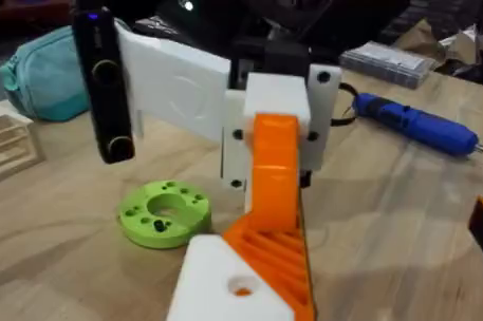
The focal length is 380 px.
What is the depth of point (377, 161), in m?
0.55
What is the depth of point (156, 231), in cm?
36.2
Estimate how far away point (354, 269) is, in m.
0.38
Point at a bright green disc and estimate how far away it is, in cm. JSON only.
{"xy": [164, 214], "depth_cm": 40.4}
